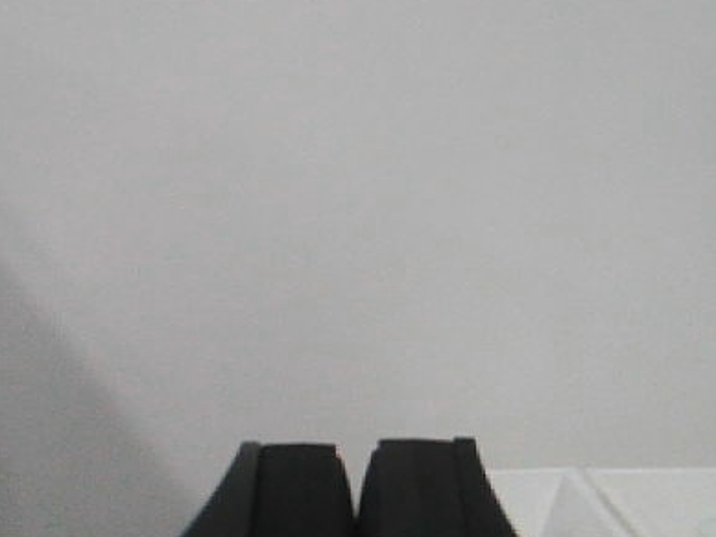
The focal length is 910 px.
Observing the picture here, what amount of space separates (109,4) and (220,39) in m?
0.101

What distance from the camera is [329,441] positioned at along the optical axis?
2.641 ft

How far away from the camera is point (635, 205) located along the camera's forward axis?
31.38 inches

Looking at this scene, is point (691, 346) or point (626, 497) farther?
point (691, 346)

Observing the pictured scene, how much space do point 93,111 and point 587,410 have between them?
20.20 inches

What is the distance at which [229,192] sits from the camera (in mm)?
802

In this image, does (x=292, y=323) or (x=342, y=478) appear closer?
(x=342, y=478)

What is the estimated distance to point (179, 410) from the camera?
817 mm

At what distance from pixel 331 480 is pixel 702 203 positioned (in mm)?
760

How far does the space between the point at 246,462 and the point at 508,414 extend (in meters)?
0.726

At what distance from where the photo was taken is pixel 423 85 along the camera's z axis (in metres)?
0.793

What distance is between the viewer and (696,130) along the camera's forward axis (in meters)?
0.792

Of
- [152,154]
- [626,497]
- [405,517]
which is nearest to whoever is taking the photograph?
[405,517]

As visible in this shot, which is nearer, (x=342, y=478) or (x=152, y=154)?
(x=342, y=478)

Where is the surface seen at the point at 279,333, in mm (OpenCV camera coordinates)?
(-71, 58, 810)

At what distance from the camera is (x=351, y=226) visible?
803mm

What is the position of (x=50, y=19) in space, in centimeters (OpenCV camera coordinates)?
(-26.9, -21.8, 79.4)

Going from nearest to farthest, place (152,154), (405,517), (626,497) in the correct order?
(405,517) → (626,497) → (152,154)

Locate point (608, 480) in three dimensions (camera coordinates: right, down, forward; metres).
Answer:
(0.205, 0.175, 0.746)

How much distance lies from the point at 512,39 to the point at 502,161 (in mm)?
105

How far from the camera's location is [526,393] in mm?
810

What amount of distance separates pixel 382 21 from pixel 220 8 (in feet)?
0.466

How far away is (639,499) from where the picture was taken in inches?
29.33
